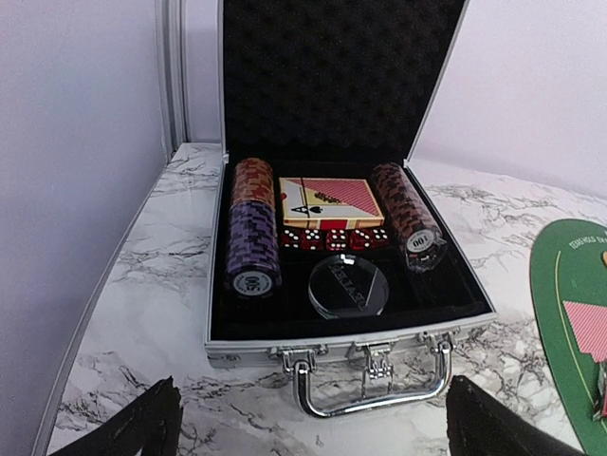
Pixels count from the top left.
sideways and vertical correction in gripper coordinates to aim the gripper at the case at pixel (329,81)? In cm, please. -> Right: 1.7cm; up: 10.2cm
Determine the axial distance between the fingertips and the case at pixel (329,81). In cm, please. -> About 24.1cm
